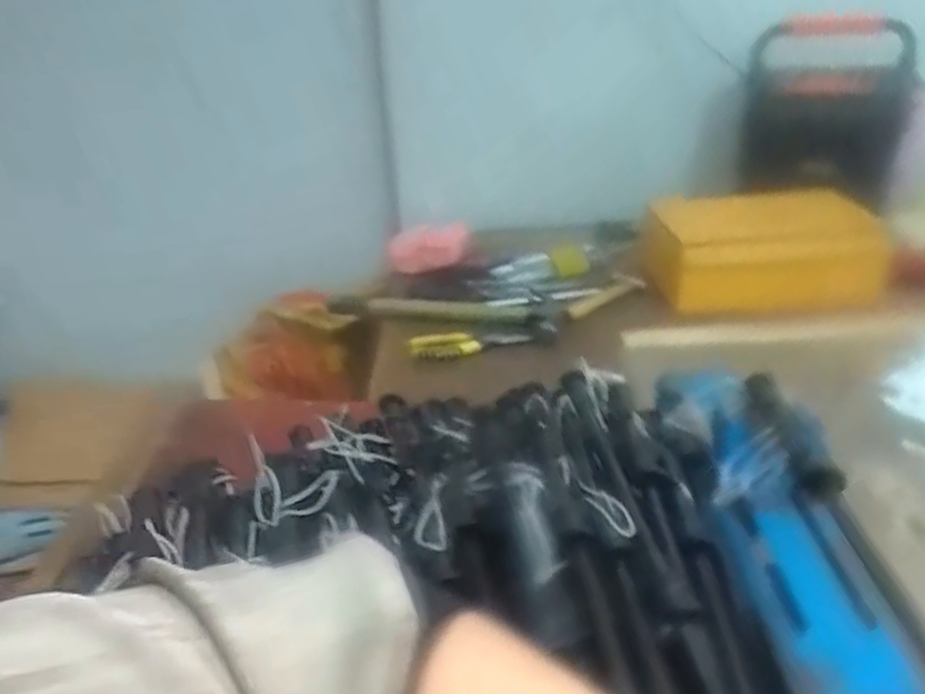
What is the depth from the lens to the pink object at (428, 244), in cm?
117.0
